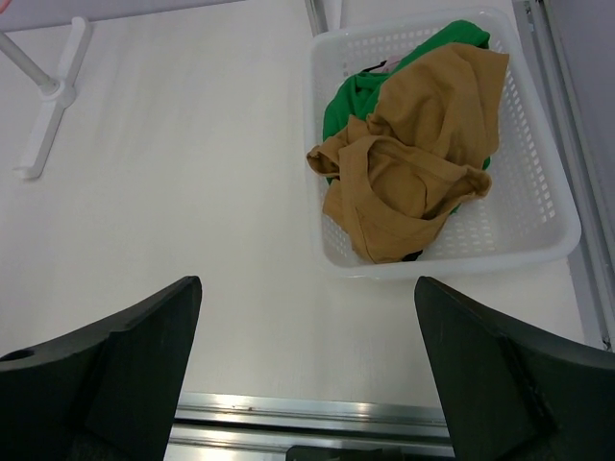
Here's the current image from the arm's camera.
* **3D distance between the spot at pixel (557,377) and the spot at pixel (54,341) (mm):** 100
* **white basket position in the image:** (538,206)
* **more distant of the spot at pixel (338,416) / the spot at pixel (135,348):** spot at pixel (338,416)
